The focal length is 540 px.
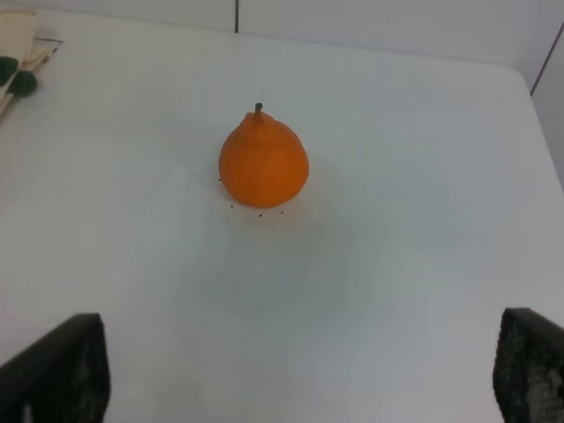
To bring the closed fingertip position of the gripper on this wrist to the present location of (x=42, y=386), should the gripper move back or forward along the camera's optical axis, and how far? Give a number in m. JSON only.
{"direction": "back", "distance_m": 0.031}

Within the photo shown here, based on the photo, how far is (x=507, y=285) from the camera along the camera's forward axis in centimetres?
45.9

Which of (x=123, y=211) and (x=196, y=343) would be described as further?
(x=123, y=211)

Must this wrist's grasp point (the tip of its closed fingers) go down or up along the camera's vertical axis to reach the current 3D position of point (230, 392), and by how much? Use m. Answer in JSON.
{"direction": "down", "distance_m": 0.097}

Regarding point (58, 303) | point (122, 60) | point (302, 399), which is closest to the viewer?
point (302, 399)

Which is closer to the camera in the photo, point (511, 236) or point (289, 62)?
point (511, 236)

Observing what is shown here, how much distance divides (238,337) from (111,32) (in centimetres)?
45.4

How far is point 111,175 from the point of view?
1.688 feet

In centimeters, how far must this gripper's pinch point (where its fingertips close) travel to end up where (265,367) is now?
28.9

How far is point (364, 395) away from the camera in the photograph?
386 mm

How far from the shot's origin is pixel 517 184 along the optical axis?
0.542m

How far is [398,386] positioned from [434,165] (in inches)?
9.76

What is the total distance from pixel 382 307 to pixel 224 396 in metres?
0.145

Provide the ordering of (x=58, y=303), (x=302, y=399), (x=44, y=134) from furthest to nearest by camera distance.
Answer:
(x=44, y=134) > (x=58, y=303) > (x=302, y=399)

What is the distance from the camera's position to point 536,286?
18.12 inches

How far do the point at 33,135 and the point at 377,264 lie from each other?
0.363 metres

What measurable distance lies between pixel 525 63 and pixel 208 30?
40.5 cm

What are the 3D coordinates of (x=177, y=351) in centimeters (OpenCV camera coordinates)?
(-7.9, 10.3, 39.9)

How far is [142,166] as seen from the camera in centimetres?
52.5

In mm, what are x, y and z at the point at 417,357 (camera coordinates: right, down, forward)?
(101, 110, 409)

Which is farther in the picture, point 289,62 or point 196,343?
point 289,62

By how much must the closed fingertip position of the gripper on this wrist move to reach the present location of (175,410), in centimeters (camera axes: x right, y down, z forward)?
(-7.6, 10.6, 25.0)

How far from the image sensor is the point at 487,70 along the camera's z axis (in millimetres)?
676

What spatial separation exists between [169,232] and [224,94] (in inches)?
8.09

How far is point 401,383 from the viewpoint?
1.292ft

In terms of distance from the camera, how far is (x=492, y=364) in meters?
0.409

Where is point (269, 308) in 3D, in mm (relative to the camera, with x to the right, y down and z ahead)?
(-12, 77, 429)
